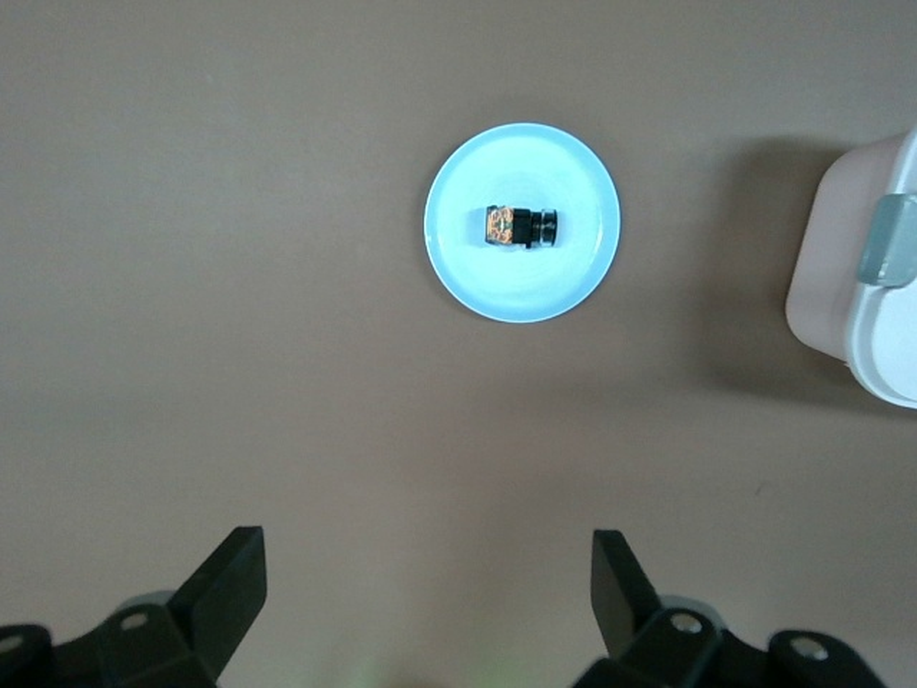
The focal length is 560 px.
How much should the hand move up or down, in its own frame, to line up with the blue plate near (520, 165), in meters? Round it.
Up by 0.21 m.
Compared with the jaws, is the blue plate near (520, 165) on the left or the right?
Right.
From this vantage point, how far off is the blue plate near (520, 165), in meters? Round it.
About 0.53 m.
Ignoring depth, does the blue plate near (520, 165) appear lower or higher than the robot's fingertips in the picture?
Higher.
